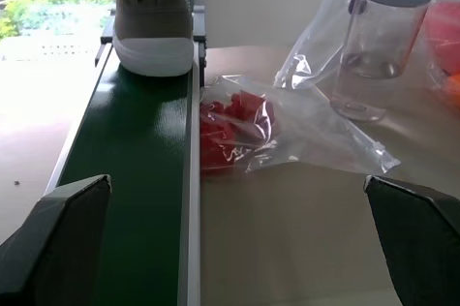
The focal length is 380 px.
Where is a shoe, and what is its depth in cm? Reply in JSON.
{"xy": [146, 26], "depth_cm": 30.7}
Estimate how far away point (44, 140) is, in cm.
34.3
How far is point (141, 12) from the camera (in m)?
0.301
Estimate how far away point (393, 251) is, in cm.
8.8
